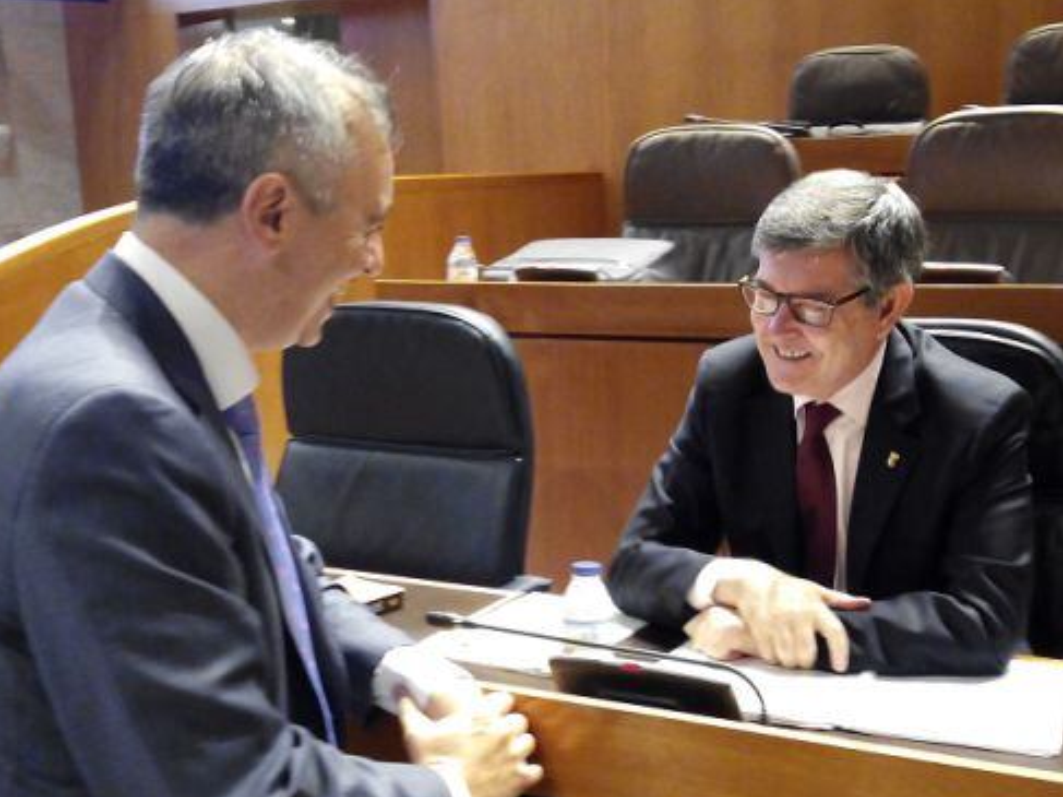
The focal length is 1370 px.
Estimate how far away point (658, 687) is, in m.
1.248
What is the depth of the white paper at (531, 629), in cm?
157.8
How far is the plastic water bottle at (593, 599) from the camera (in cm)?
174.8
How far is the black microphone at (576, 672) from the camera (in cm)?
153.7
